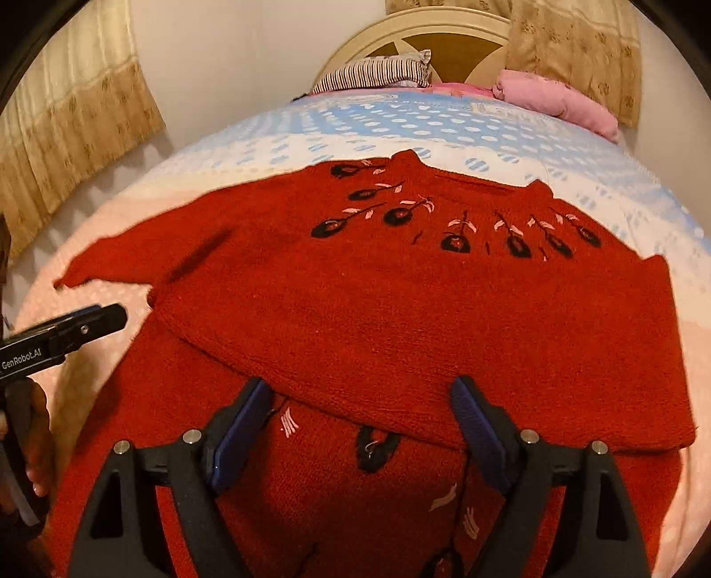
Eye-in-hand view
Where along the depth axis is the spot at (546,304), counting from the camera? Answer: I'd estimate 13.0 centimetres.
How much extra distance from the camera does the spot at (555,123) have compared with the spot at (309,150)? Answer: By about 20.3 centimetres.
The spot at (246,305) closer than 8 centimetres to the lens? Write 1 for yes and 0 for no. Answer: 0
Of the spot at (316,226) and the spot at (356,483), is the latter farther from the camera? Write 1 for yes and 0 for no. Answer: 0
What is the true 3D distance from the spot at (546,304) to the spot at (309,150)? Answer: The distance is about 35.3 centimetres.
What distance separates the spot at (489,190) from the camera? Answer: The camera is 22.4 centimetres from the spot at (489,190).
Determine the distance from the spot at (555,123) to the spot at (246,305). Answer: roughly 97.9 centimetres
